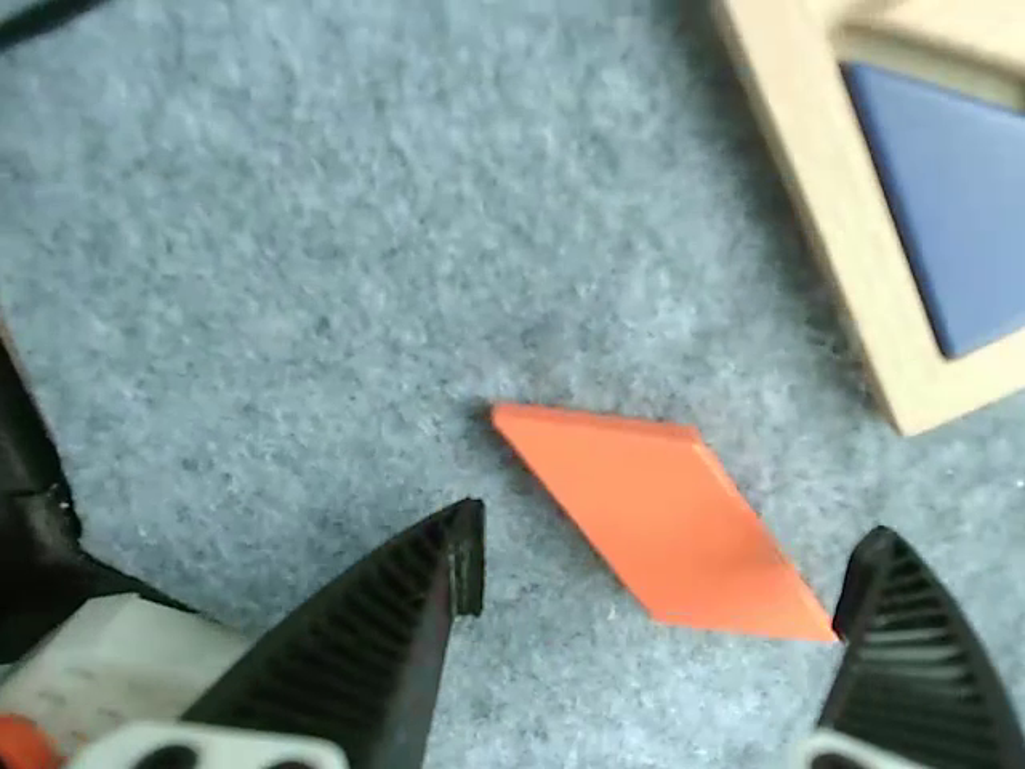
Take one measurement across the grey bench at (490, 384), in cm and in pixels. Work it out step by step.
Actual size ≈ 13.6 cm
Opposite edges: (28, 384), (860, 384)
Size in the image = 860 - 28 = 832 px
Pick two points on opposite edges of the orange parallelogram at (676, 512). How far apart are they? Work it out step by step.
Actual size ≈ 2.5 cm
Opposite edges: (610, 567), (725, 472)
Size in the image = sqrt((725 - 610)^2 + (567 - 472)^2) = 149 px
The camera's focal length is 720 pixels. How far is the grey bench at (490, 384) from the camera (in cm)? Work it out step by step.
Depth = focal length * actual size / size in the image = 720 * 13.6 / 832 = 11.8 cm
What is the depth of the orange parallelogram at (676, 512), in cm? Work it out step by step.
Depth = focal length * actual size / size in the image = 720 * 2.5 / 149 = 12.1 cm
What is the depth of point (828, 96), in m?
0.097
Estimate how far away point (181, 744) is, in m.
0.069
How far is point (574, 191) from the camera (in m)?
0.108
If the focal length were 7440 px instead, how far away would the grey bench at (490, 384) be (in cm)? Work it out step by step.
Depth = focal length * actual size / size in the image = 7440 * 13.6 / 832 = 121.6 cm
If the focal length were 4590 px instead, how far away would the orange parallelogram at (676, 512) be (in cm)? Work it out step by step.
Depth = focal length * actual size / size in the image = 4590 * 2.5 / 149 = 77.0 cm
